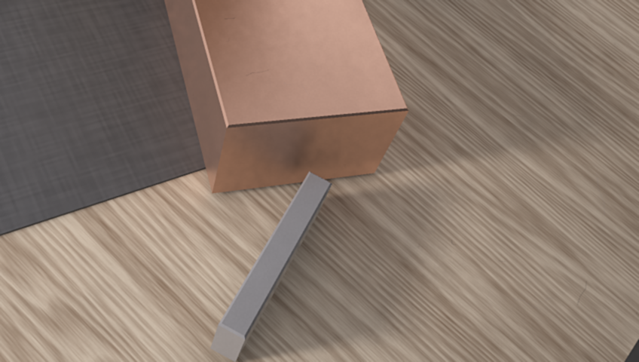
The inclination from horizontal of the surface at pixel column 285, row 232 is 0 degrees.
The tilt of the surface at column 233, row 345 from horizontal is 90 degrees.
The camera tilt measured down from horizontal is 55 degrees.
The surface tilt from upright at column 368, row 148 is 0 degrees.
